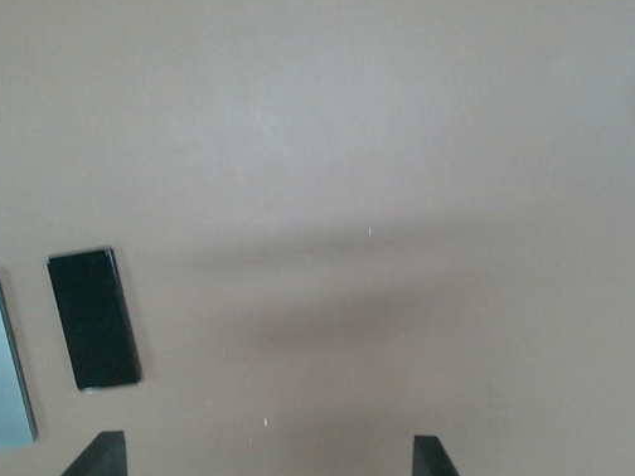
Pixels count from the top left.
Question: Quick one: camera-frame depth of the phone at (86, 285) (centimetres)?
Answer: Somewhere near 53.2 cm.

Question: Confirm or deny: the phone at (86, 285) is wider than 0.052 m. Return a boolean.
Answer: True

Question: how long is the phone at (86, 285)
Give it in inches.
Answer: Best guess, 6.1 in.

